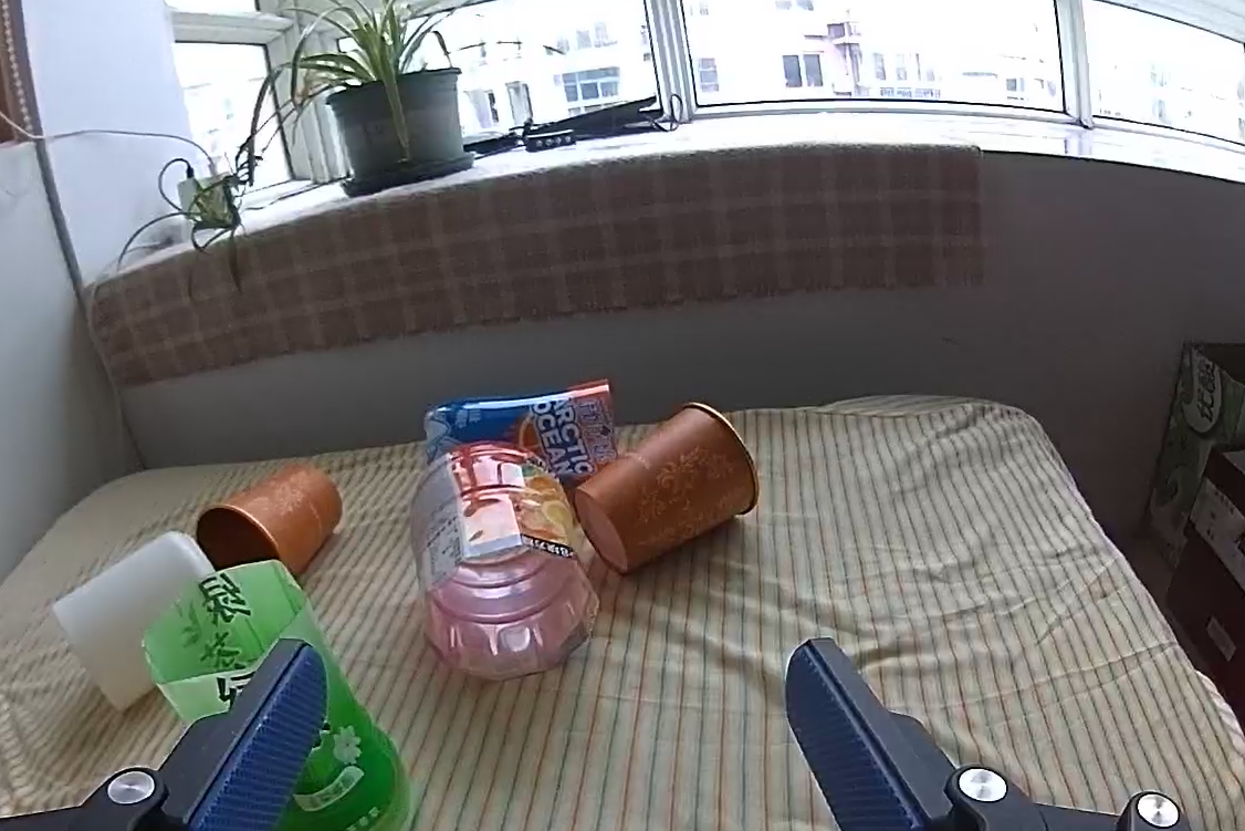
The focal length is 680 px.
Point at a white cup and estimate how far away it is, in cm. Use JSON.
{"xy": [105, 617], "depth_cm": 30.0}
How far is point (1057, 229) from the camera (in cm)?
47.1
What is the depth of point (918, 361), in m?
0.555
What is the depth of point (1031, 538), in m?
0.315
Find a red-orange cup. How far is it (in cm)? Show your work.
Pixel: (689, 473)
Endpoints: (637, 447), (696, 535)
Size in pixels = √((696 - 637)² + (535 - 447)²) = 106 px
Real size ≈ 5.6 cm
Distance from the camera = focal length × real size / size in pixels = 680 × 5.6 / 106 = 35.9 cm
